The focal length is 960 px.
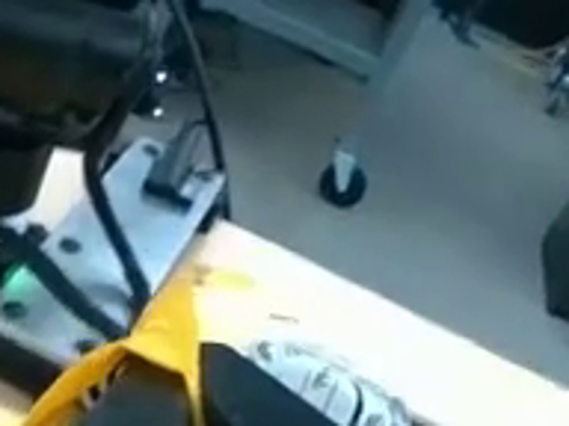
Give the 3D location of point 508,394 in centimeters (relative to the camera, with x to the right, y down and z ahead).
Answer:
(10.3, 8.8, 49.0)

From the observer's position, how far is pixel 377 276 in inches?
93.21

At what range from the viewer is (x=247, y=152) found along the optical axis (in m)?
2.661

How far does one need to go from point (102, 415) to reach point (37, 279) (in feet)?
0.948

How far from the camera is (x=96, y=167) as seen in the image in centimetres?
35.6

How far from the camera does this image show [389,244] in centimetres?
254.9

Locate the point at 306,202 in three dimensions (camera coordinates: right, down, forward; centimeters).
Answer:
(4.2, -2.6, 254.5)

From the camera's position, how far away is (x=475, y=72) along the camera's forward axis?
417.1cm

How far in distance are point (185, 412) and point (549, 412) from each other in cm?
43.5

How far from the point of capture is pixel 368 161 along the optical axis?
2.946 metres

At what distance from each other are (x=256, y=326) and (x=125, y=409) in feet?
0.131

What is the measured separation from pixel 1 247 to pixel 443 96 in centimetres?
350.0

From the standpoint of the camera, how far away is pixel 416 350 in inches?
19.16

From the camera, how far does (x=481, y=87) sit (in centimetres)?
404.7

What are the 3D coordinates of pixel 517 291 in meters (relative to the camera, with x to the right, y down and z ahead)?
(0.573, 0.203, 2.630)

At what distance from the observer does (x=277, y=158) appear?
2703 mm
